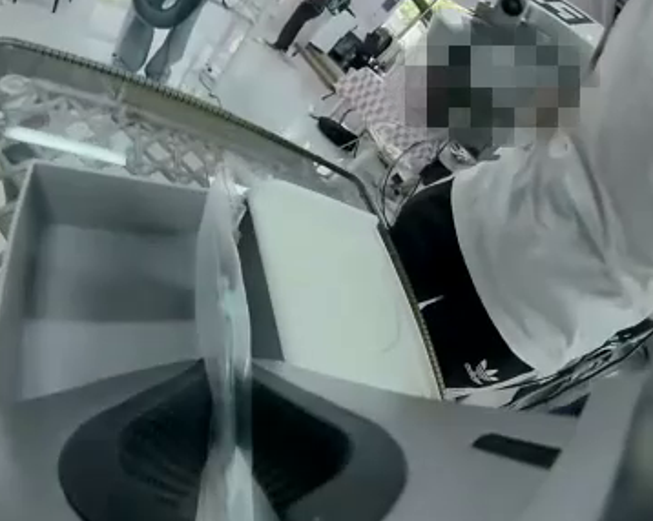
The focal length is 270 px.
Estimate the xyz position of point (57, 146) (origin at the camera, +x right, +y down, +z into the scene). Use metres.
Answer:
(-0.211, -0.092, 0.139)

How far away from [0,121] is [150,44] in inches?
61.08

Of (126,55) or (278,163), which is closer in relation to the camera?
(278,163)

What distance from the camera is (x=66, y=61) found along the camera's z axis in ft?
0.499

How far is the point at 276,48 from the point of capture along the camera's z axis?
338.2 centimetres

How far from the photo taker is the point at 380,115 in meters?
2.510

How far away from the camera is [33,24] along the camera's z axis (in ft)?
1.950

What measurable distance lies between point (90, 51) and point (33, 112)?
5.358 feet

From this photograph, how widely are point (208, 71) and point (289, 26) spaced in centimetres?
228.8

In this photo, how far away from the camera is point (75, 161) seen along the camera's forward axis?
150 mm

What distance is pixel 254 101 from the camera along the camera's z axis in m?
2.146

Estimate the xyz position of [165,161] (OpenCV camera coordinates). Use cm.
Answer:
(-15.3, -9.8, 22.5)

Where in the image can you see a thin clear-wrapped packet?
[225,285]

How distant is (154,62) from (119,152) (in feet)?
5.111

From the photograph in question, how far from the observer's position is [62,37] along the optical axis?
2.456 feet

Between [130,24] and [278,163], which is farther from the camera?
[130,24]

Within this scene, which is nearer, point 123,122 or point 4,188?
point 4,188

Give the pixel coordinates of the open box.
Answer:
(97, 285)

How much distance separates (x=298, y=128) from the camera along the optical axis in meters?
2.530
